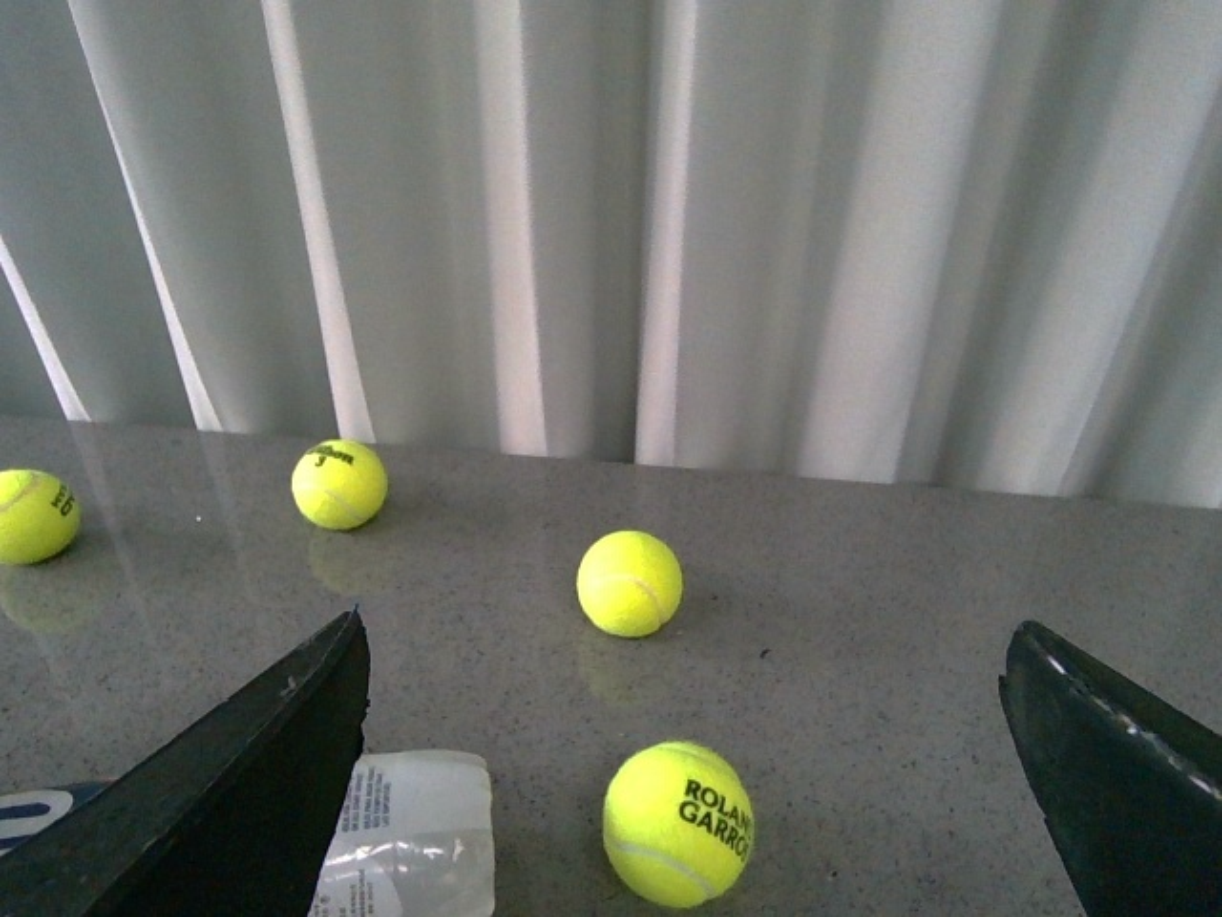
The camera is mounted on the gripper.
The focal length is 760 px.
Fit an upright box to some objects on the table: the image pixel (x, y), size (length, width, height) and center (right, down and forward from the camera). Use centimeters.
yellow tennis ball: [680, 826], [5.6, 5.5, 6.9], [2.9, 17.0, 32.8] cm

